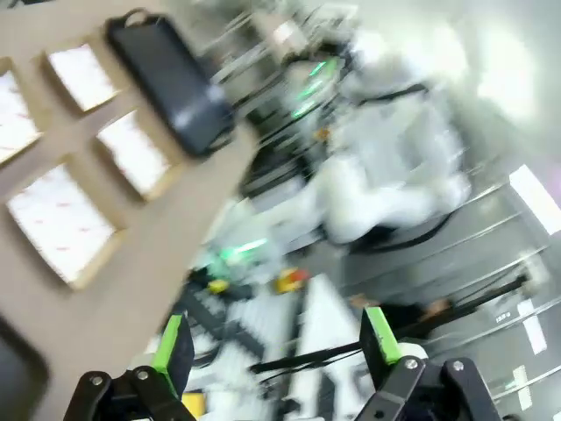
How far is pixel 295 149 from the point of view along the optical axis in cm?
249.5

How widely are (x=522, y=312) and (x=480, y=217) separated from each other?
113.9cm

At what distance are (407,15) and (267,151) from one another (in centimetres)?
272.6

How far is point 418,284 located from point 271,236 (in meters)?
2.729

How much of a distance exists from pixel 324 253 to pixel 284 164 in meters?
1.300

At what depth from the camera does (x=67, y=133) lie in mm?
394

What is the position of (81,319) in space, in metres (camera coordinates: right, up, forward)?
(-0.244, -0.129, 0.324)

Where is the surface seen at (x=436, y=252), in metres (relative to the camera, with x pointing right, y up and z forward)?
(1.691, -0.400, 3.121)

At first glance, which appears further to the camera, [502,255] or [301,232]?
[502,255]

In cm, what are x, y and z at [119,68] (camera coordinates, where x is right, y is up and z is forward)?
(-32.2, 29.3, 53.4)

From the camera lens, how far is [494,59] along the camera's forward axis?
7.342ft

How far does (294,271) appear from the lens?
108.2cm

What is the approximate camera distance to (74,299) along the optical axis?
1.067ft

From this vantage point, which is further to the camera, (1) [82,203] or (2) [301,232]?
(2) [301,232]

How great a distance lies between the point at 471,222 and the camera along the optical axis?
9.884 feet

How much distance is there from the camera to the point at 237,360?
75.2cm

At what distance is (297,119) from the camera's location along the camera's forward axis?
7.486 feet

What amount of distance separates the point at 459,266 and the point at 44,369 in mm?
3433

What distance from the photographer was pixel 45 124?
0.358 meters

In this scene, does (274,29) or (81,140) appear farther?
(274,29)

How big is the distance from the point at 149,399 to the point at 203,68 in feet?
2.899

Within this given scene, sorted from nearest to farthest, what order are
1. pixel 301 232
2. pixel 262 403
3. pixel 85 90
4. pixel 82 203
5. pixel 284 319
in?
1. pixel 82 203
2. pixel 85 90
3. pixel 262 403
4. pixel 301 232
5. pixel 284 319

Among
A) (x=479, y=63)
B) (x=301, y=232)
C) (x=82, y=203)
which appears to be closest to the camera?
(x=82, y=203)
